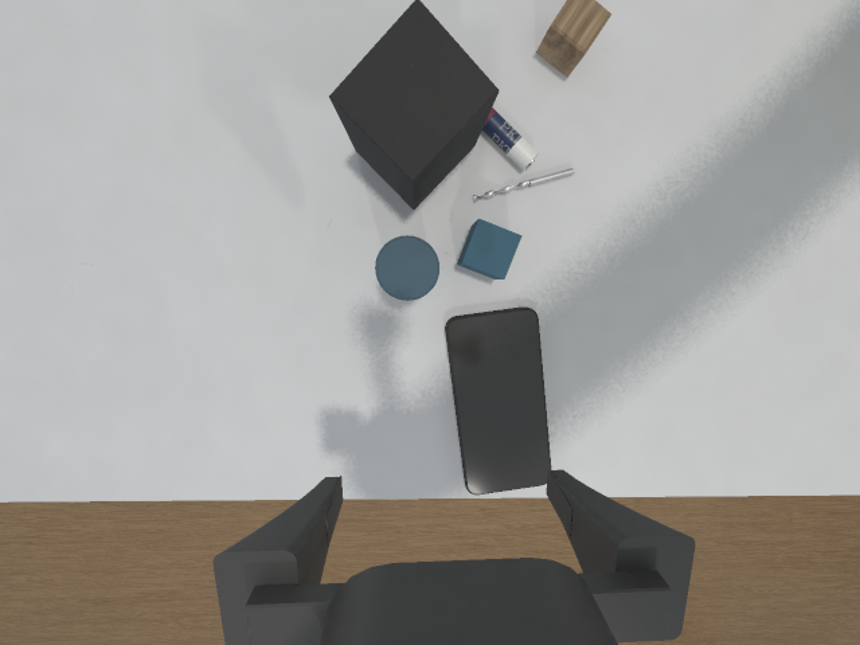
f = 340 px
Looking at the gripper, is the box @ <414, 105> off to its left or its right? Confirmed: left.
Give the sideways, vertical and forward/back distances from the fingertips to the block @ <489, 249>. Estimate: 36 millimetres to the right, 102 millimetres up and 95 millimetres forward.
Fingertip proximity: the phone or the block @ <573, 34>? the phone
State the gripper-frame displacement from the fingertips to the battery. You'd move 50 millimetres to the right, 175 millimetres up and 116 millimetres forward.
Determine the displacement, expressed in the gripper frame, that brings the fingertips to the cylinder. 16 millimetres to the left, 91 millimetres up and 39 millimetres forward in the hand's frame.
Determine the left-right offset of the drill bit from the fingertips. Close to 68 millimetres to the right.
